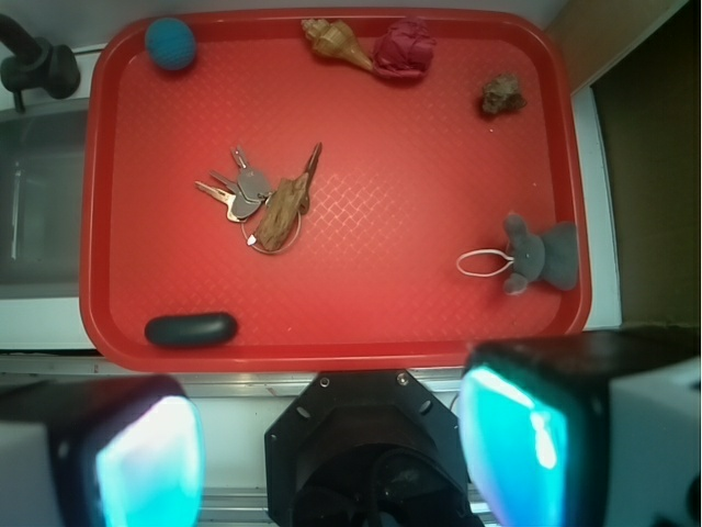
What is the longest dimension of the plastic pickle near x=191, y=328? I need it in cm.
roughly 7 centimetres
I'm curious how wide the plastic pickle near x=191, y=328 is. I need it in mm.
roughly 25 millimetres
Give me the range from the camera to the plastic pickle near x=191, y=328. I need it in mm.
roughly 264 millimetres
